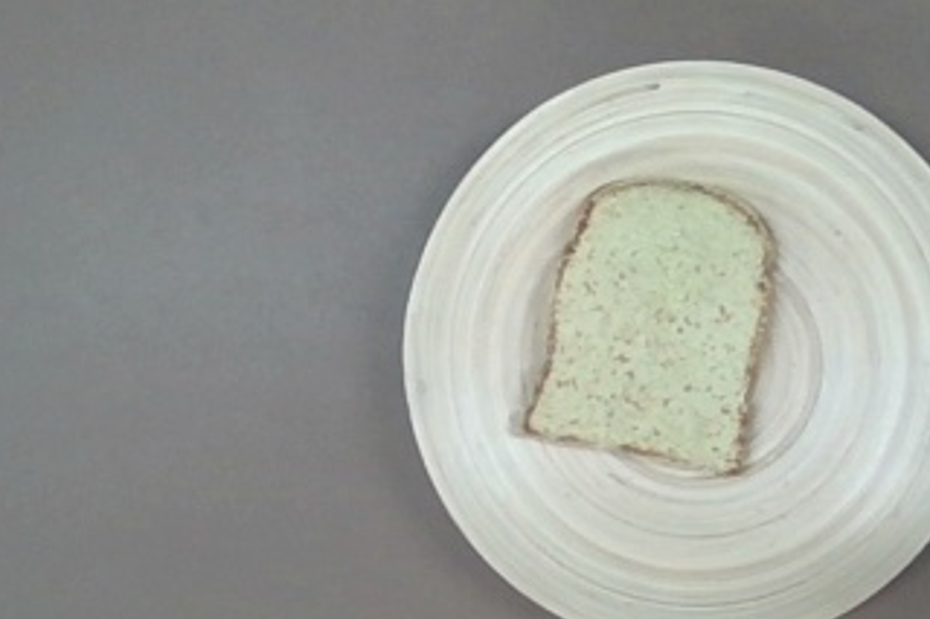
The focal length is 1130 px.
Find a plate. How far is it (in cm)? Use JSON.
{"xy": [844, 466], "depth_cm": 60.3}
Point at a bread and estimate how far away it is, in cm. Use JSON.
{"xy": [661, 326], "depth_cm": 58.6}
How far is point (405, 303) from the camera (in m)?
0.625
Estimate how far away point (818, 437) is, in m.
0.607
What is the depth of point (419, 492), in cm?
64.0
